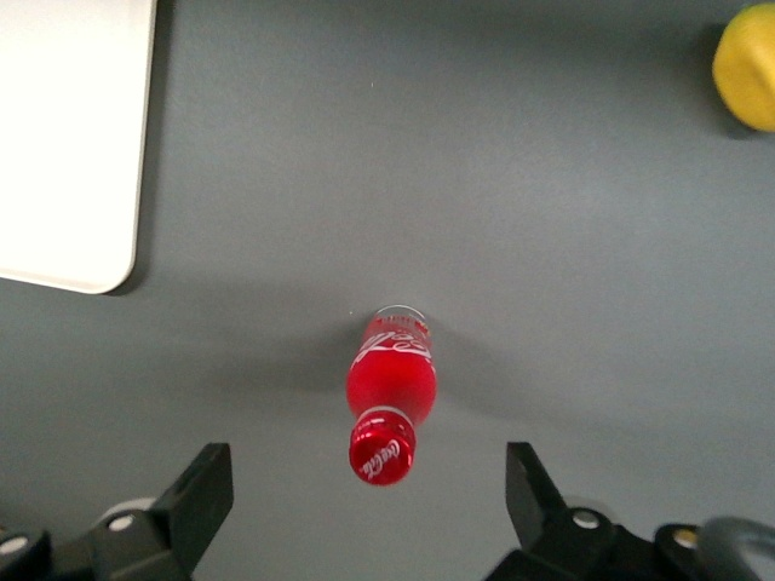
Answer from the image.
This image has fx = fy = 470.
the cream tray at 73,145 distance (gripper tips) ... 34.2cm
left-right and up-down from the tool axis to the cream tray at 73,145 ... 23.2cm left / 13.7cm up
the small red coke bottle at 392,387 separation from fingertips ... 7.4cm
